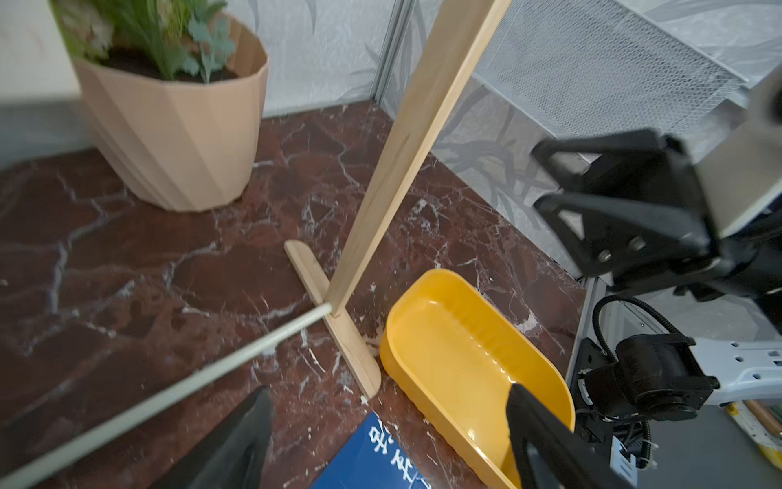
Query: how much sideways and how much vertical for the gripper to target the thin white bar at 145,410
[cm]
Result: 21.1 centimeters to the left and 13.9 centimeters down
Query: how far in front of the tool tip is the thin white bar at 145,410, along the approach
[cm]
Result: approximately 8.7 centimeters
